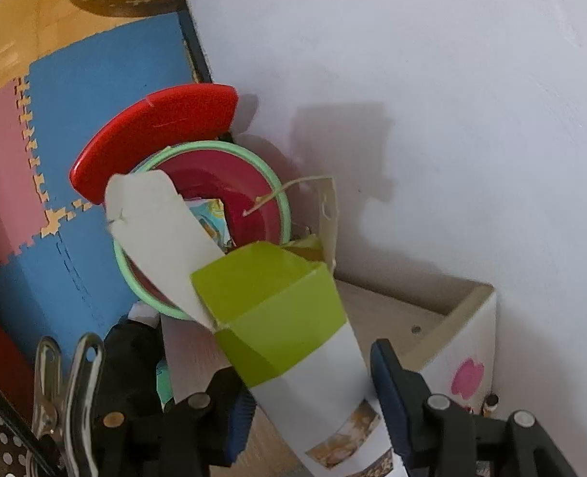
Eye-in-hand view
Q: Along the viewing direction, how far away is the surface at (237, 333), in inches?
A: The surface at (237, 333) sits about 3.1 inches away.
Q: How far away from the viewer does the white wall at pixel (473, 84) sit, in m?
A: It's 0.189 meters away.
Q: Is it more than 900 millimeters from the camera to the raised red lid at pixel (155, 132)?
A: no
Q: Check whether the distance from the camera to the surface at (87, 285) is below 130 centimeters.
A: yes
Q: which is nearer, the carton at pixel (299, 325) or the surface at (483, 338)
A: The carton at pixel (299, 325) is nearer.
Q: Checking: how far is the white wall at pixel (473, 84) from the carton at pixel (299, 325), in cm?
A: My estimate is 23.7 centimeters.
